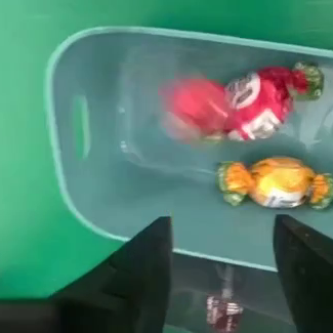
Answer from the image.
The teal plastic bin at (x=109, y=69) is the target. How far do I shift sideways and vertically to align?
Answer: left by 5.2 cm, up by 4.9 cm
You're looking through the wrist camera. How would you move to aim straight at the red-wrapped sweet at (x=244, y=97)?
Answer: right by 1.7 cm, up by 3.6 cm
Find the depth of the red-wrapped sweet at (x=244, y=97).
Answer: 16.6 cm
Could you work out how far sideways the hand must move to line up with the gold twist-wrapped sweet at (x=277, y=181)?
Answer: right by 3.7 cm
